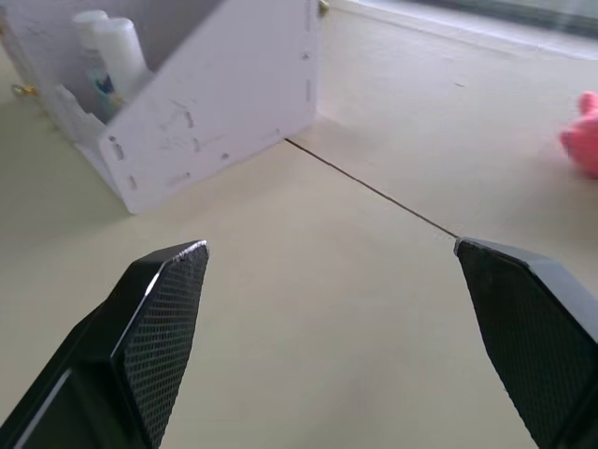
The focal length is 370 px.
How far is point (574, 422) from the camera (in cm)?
6.0
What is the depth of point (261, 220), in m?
0.263
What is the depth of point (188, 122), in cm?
25.6
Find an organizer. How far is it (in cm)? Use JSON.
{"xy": [231, 91], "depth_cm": 26.7}
